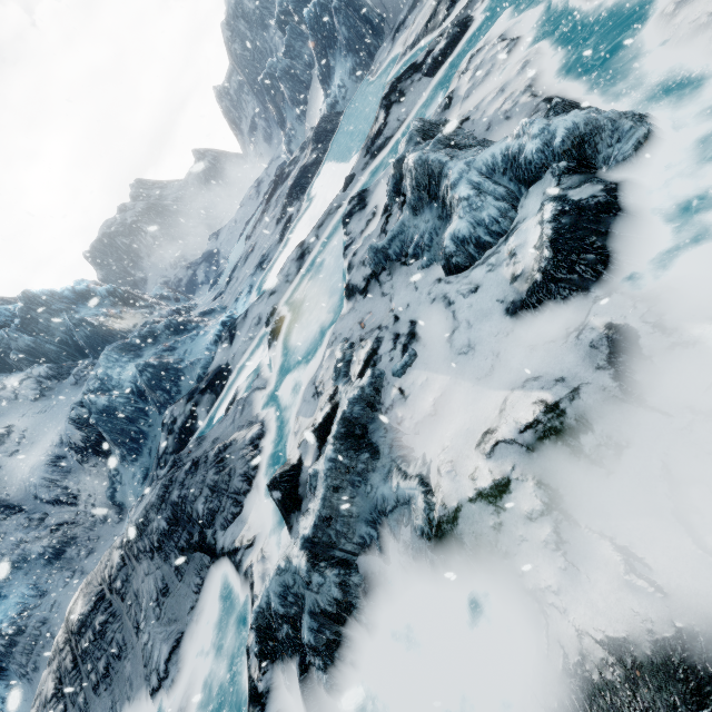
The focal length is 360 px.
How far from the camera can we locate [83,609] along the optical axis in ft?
31.3

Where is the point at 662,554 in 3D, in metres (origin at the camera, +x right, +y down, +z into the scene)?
(2.13, 1.38, 2.47)

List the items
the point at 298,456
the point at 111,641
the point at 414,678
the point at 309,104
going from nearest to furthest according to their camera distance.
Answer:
the point at 414,678 → the point at 298,456 → the point at 111,641 → the point at 309,104

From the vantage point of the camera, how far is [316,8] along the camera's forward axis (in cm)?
2912

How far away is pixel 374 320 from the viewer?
695cm

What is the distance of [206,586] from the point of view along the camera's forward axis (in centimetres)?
749

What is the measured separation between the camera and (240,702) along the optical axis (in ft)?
17.5

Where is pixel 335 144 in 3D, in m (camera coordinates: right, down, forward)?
(-1.42, -14.64, 24.59)

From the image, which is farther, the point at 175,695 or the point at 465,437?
the point at 175,695

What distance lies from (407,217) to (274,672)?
295 inches

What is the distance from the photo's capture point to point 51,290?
34.8m

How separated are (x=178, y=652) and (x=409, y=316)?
789 cm

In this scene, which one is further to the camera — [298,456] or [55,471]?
[55,471]

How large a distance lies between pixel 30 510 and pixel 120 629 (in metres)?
17.5

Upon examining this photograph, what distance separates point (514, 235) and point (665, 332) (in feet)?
7.10

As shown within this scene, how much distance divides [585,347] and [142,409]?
22740 millimetres

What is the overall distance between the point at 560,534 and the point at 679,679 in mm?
992

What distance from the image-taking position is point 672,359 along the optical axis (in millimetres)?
2920

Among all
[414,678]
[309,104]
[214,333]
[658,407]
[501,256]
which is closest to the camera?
[658,407]

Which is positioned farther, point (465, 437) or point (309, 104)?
point (309, 104)

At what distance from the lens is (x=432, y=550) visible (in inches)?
146

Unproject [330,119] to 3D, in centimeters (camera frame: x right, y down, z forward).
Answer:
(-192, -1815, 2733)

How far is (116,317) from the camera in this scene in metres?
34.9
